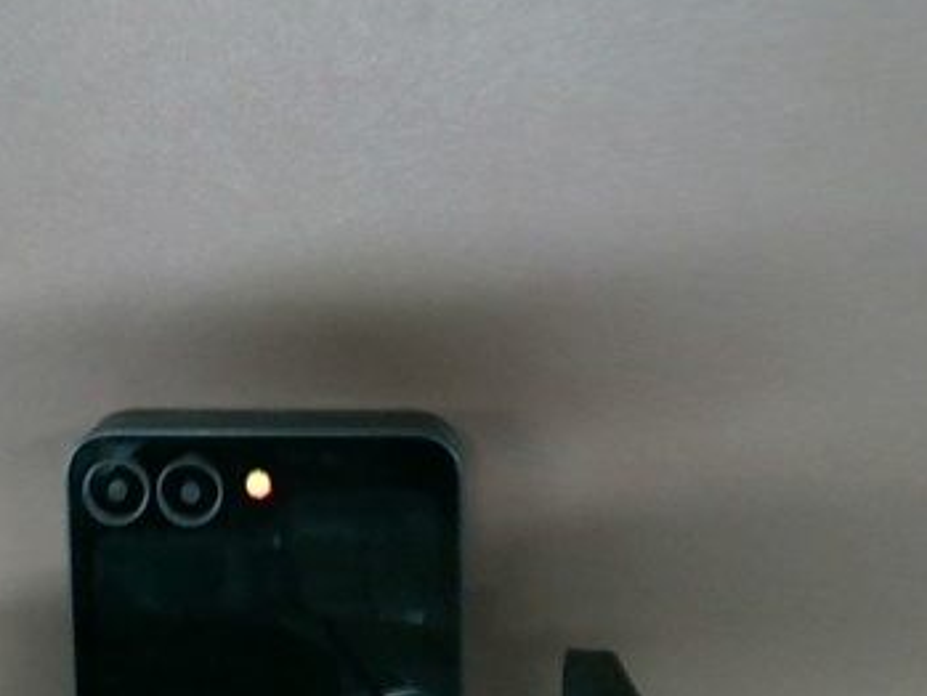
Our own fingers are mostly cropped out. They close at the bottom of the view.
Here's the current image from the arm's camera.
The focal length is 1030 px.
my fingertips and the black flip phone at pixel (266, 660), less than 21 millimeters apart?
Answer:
Yes
